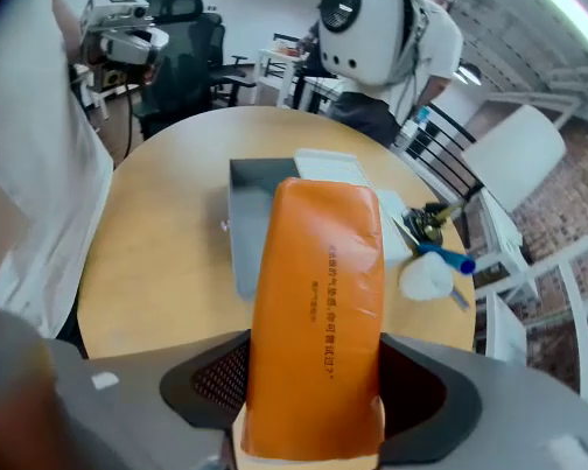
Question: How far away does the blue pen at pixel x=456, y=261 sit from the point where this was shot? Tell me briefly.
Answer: 0.200 m, roughly.

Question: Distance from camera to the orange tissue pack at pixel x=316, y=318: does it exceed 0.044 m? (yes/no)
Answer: yes

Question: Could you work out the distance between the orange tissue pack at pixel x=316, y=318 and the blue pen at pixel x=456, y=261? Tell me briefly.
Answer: My estimate is 0.272 m.

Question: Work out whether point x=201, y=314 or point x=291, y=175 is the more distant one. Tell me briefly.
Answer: Probably point x=291, y=175.

